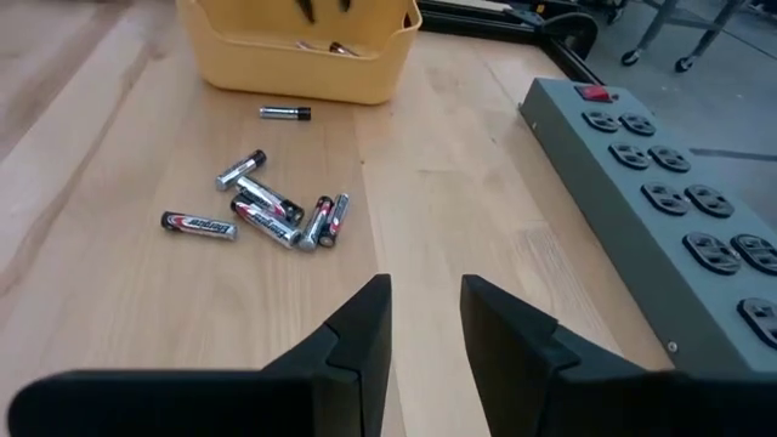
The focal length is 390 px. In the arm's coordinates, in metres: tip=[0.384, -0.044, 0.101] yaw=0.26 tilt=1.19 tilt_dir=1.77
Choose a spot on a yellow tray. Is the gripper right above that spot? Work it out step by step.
Yellow tray: at (247, 32)
Going straight down, the gripper lands at: (379, 429)
Gap right in the picture ≈ -0.154 m
Gap up in the picture ≈ 0.371 m
Picture right, in the arm's axes = (cos(yaw), sin(yaw)) = (cos(0.26), sin(0.26)) = (0.966, 0.257)
Picture up, in the arm's axes = (-sin(yaw), cos(yaw)) = (-0.257, 0.966)
Move = gap right × picture right + gap up × picture up = -0.154 × (0.966, 0.257) + 0.371 × (-0.257, 0.966) = (-0.244, 0.319) m
Target = tip + move = (0.384, -0.044) + (-0.244, 0.319) = (0.140, 0.275) m
Distance to move = √((-0.244)² + 0.319²) = 0.402 m
Lined up (within 0.02 m)? 0.402 ≥ 0.02, so no
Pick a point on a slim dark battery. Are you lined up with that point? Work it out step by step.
Slim dark battery: at (328, 237)
Going straight down, the gripper lands at: (379, 429)
Gap right in the picture ≈ -0.036 m
Gap up in the picture ≈ 0.105 m
Picture right, in the arm's axes = (cos(yaw), sin(yaw)) = (cos(0.26), sin(0.26)) = (0.966, 0.257)
Picture up, in the arm's axes = (-sin(yaw), cos(yaw)) = (-0.257, 0.966)
Move = gap right × picture right + gap up × picture up = -0.036 × (0.966, 0.257) + 0.105 × (-0.257, 0.966) = (-0.062, 0.092) m
Target = tip + move = (0.384, -0.044) + (-0.062, 0.092) = (0.322, 0.048) m
Distance to move = √((-0.062)² + 0.092²) = 0.111 m
Lined up (within 0.02 m)? 0.111 ≥ 0.02, so no
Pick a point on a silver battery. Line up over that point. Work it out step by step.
Silver battery: at (255, 214)
Going straight down, the gripper lands at: (379, 429)
Gap right in the picture ≈ -0.083 m
Gap up in the picture ≈ 0.113 m
Picture right, in the arm's axes = (cos(yaw), sin(yaw)) = (cos(0.26), sin(0.26)) = (0.966, 0.257)
Picture up, in the arm's axes = (-sin(yaw), cos(yaw)) = (-0.257, 0.966)
Move = gap right × picture right + gap up × picture up = -0.083 × (0.966, 0.257) + 0.113 × (-0.257, 0.966) = (-0.109, 0.088) m
Target = tip + move = (0.384, -0.044) + (-0.109, 0.088) = (0.275, 0.044) m
Distance to move = √((-0.109)² + 0.088²) = 0.140 m
Lined up already (within 0.02 m)? 0.140 ≥ 0.02, so no
